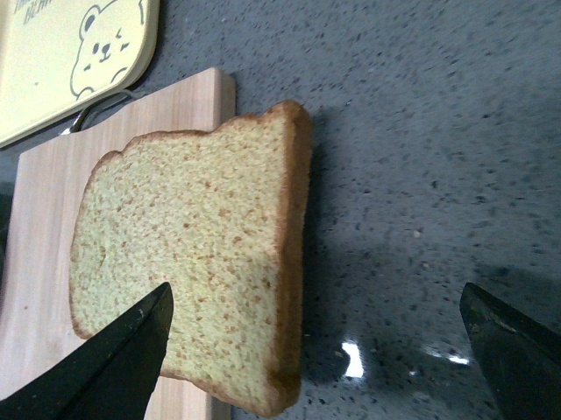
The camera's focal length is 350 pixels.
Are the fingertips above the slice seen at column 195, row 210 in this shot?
no

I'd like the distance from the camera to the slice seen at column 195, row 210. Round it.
15 cm

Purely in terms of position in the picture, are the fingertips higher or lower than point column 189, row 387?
higher

